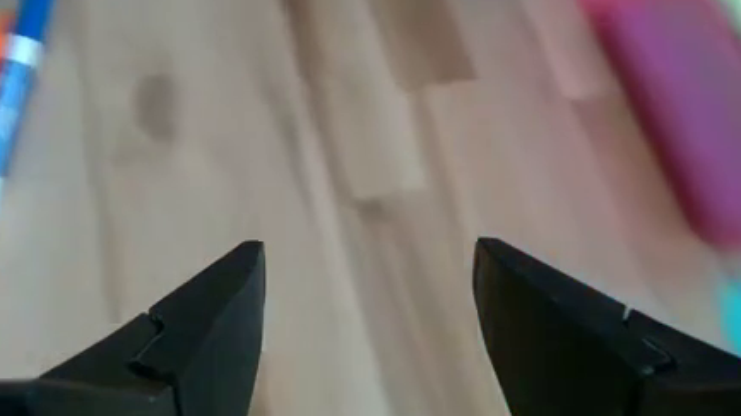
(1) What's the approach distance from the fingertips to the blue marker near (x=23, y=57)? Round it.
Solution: roughly 13cm
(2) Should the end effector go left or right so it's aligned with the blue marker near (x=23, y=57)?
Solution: left
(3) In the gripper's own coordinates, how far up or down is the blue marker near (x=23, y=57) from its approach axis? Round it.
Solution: up: 2cm
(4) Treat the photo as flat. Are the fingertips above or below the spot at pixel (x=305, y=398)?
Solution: above
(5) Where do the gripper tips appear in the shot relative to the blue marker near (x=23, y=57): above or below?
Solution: below
